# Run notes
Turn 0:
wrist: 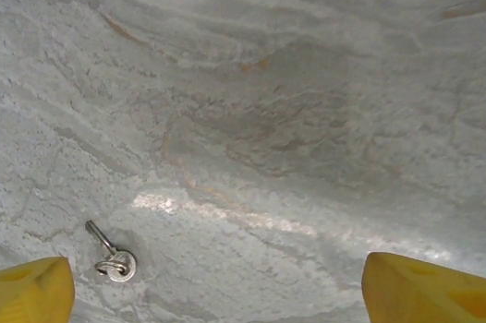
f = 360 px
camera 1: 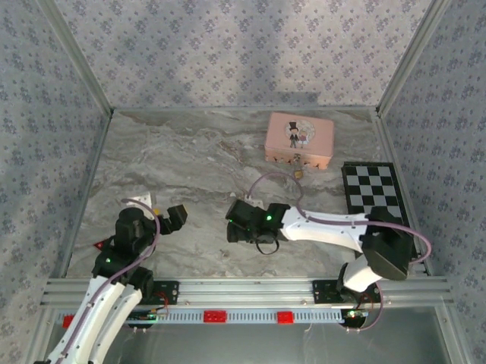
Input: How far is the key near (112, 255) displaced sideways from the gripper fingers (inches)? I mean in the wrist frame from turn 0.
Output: Left: 2 in
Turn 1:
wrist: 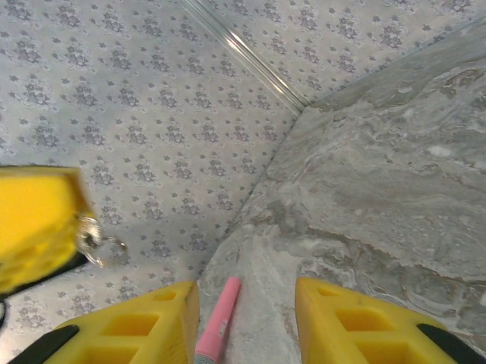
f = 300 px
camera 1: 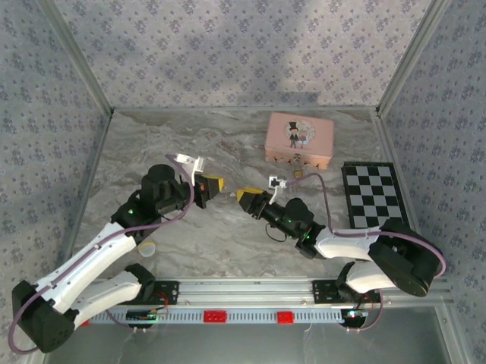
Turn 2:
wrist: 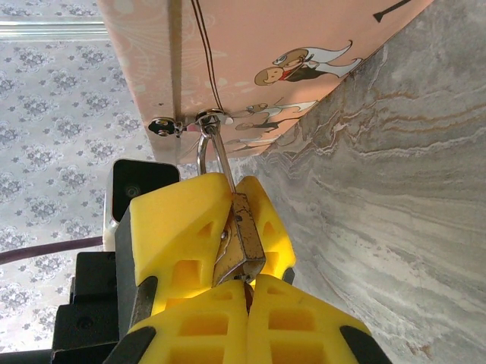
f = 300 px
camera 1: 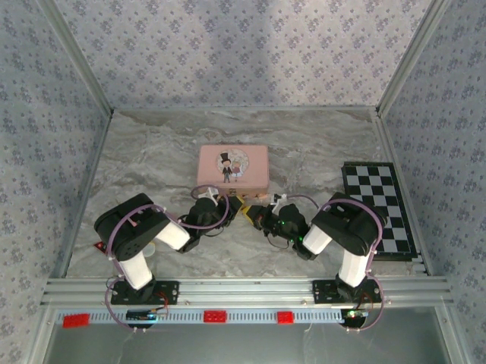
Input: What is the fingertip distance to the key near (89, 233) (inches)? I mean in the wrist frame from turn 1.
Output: 3 in
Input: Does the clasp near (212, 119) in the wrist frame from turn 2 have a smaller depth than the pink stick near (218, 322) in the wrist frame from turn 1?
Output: Yes
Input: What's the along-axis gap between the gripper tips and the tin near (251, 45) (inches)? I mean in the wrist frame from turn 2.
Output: 1 in
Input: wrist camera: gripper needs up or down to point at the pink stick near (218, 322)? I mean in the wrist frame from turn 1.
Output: Down
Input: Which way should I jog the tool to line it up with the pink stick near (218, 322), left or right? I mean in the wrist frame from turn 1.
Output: Left
